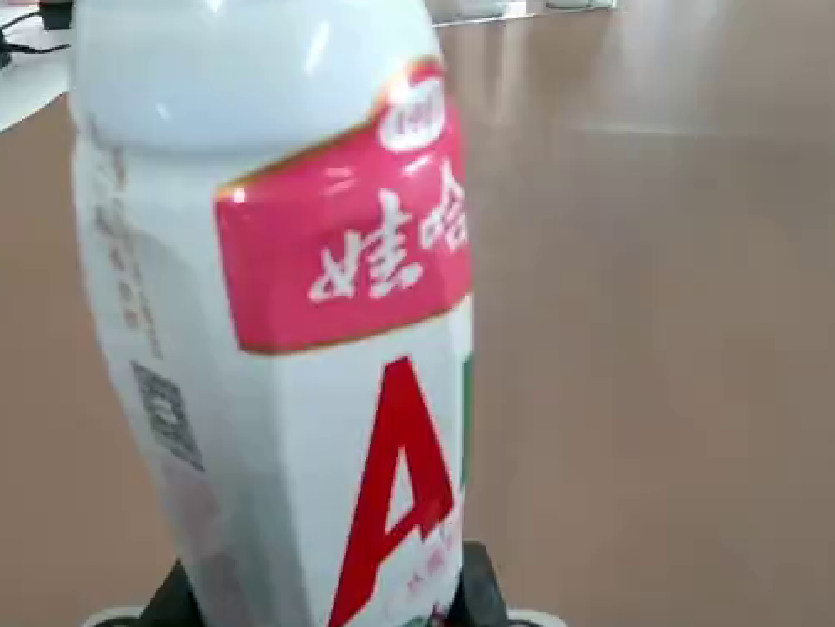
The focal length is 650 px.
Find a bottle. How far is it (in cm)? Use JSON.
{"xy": [273, 227], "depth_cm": 6.5}
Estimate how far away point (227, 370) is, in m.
0.07
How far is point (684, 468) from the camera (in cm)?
23.4
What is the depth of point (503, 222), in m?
0.38
